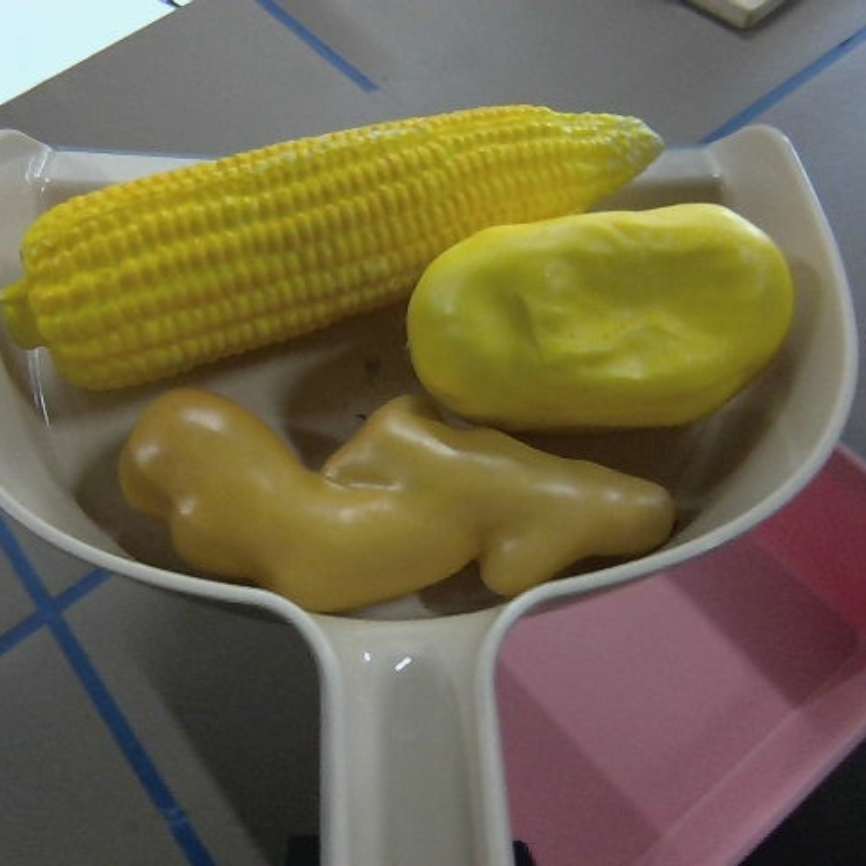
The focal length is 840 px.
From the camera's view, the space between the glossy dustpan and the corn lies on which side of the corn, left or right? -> right
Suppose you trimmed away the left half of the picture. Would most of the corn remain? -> no
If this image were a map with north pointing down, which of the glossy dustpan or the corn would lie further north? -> the glossy dustpan
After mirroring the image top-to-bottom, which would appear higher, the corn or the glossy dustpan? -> the glossy dustpan
